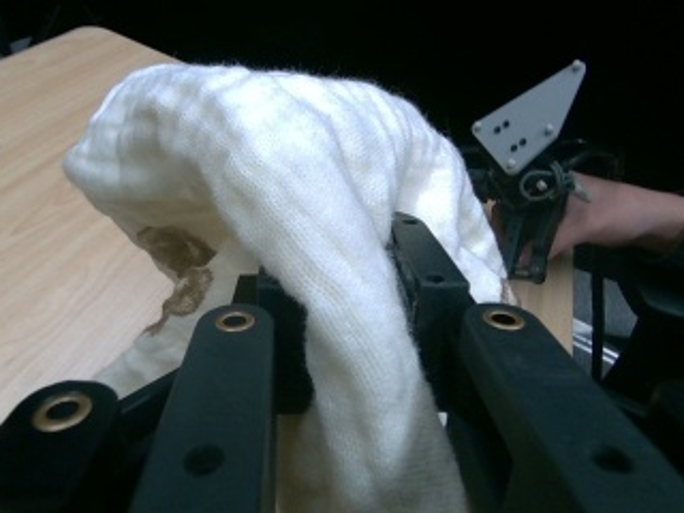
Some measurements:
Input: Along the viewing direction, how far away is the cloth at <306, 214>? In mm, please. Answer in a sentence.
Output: The cloth at <306, 214> is at a depth of 84 millimeters.
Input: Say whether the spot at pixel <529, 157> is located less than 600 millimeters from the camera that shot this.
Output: yes
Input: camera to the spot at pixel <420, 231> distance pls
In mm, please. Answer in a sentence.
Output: The spot at pixel <420, 231> lies at roughly 105 millimeters from the camera.
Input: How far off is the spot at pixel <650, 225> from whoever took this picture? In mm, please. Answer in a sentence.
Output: Relative to the camera, the spot at pixel <650, 225> sits at a depth of 414 millimeters.
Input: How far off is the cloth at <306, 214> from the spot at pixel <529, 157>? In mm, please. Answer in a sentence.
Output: The Euclidean distance from the spot at pixel <529, 157> to the cloth at <306, 214> measures 323 millimeters.
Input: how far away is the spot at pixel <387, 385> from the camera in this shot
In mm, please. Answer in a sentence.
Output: The spot at pixel <387, 385> has a depth from the camera of 78 millimeters.
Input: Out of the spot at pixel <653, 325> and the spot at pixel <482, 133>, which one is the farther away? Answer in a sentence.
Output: Seen from the camera, of the spot at pixel <653, 325> and the spot at pixel <482, 133> the further one is the spot at pixel <653, 325>.
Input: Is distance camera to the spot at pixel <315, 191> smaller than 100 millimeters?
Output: yes
